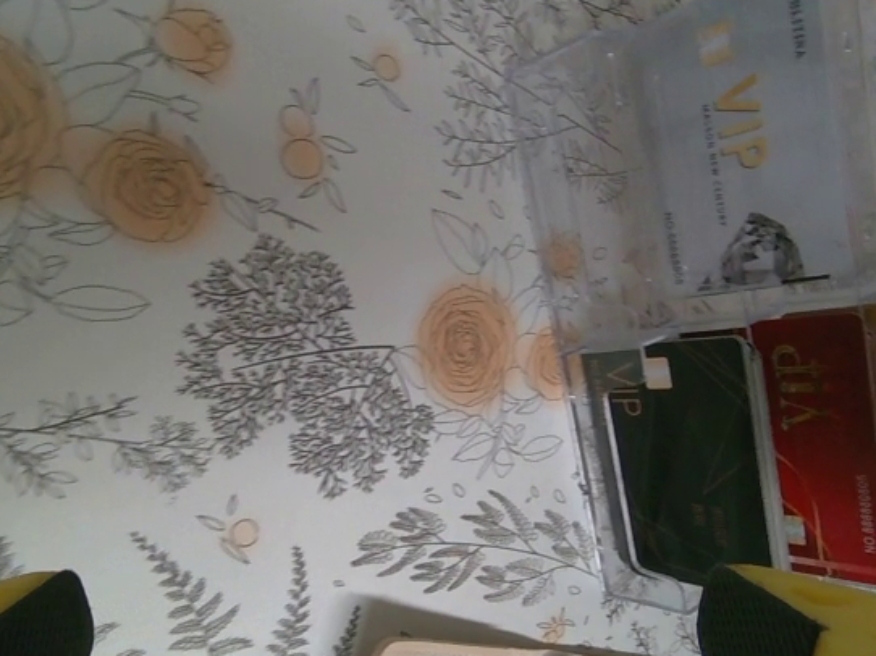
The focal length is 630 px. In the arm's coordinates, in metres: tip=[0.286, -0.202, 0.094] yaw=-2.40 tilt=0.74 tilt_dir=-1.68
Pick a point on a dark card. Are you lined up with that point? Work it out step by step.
Dark card: at (686, 430)
Spot straight below the gripper: (212, 508)
Gap right in the image ~ 0.154 m
Gap up in the image ~ 0.012 m
Image right, in the arm's axes = (cos(yaw), sin(yaw)) = (cos(-2.40), sin(-2.40)) = (-0.737, -0.675)
Image up, in the arm's axes = (-sin(yaw), cos(yaw)) = (0.675, -0.737)
Move = gap right * image right + gap up * image up = 0.154 * (-0.737, -0.675) + 0.012 * (0.675, -0.737) = (-0.105, -0.113) m
Goal = tip + move = (0.286, -0.202) + (-0.105, -0.113) = (0.181, -0.315) m
Length of the move = sqrt((-0.105)**2 + (-0.113)**2) = 0.154 m
Lined up (within 0.02 m)? 0.154 >= 0.02, so no
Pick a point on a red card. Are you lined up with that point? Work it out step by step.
Red card: at (815, 357)
Spot straight below the gripper: (212, 508)
Gap right in the image ~ 0.168 m
Gap up in the image ~ 0.036 m
Image right, in the arm's axes = (cos(yaw), sin(yaw)) = (cos(-2.40), sin(-2.40)) = (-0.737, -0.675)
Image up, in the arm's axes = (-sin(yaw), cos(yaw)) = (0.675, -0.737)
Move = gap right * image right + gap up * image up = 0.168 * (-0.737, -0.675) + 0.036 * (0.675, -0.737) = (-0.100, -0.140) m
Goal = tip + move = (0.286, -0.202) + (-0.100, -0.140) = (0.186, -0.342) m
Length of the move = sqrt((-0.100)**2 + (-0.140)**2) = 0.172 m
Lined up (within 0.02 m)? 0.172 >= 0.02, so no
